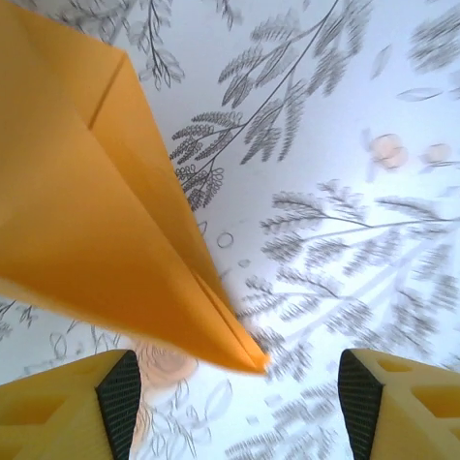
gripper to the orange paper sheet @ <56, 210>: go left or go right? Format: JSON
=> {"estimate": "left"}
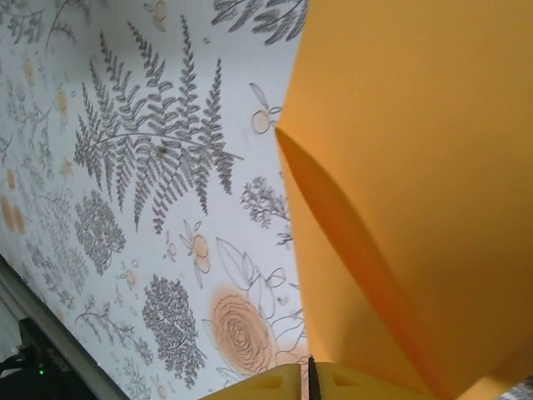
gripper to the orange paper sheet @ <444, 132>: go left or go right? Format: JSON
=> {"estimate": "right"}
